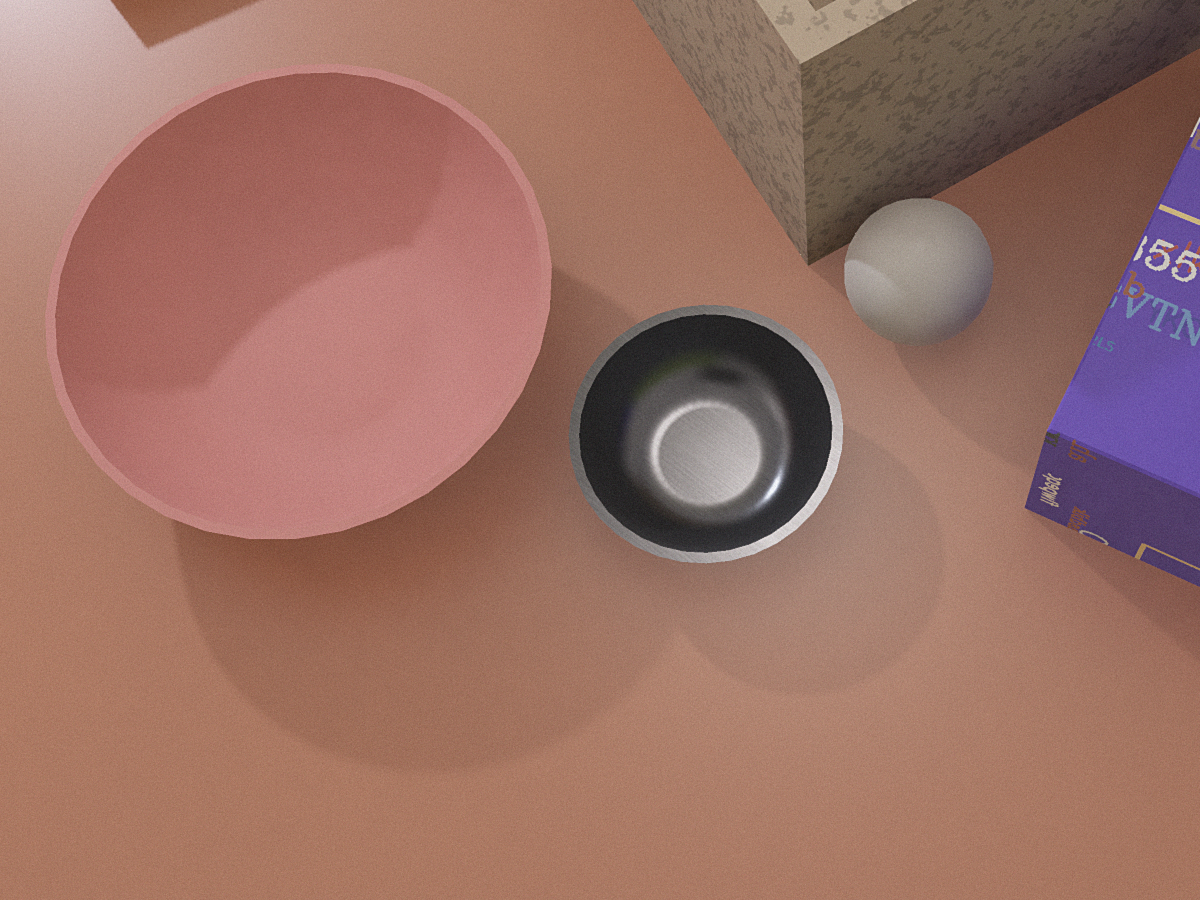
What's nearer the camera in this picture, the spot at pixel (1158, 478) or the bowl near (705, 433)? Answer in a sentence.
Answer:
Between the bowl near (705, 433) and the spot at pixel (1158, 478), the nearer to the camera turns out to be the spot at pixel (1158, 478).
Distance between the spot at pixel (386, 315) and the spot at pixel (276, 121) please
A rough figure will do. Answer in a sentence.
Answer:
The direct distance between the spot at pixel (386, 315) and the spot at pixel (276, 121) works out to 7 cm.
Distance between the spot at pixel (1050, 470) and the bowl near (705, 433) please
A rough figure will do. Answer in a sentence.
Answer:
The 3D distance between the spot at pixel (1050, 470) and the bowl near (705, 433) comes to 10 cm.
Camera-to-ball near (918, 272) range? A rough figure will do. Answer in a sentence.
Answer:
Seen from the camera, the ball near (918, 272) lies at a depth of 55 cm.
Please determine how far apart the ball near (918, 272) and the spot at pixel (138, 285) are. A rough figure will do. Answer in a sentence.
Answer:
From the ball near (918, 272) to the spot at pixel (138, 285) it is 24 cm.
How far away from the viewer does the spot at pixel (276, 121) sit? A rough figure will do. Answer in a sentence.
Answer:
Measured from the camera, the spot at pixel (276, 121) is 60 cm away.
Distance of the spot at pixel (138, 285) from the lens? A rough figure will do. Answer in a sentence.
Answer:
Relative to the camera, the spot at pixel (138, 285) sits at a depth of 60 cm.
